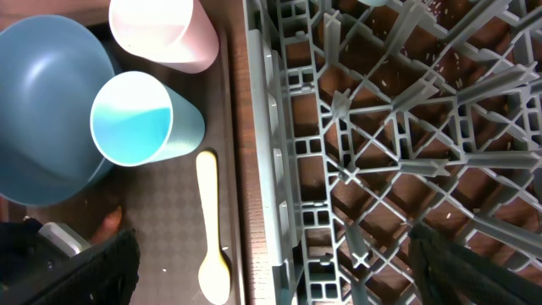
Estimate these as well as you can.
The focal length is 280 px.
| depth of the spoon | 282 mm |
| lateral and vertical gripper move to the spoon | Left 57 mm, then down 162 mm |
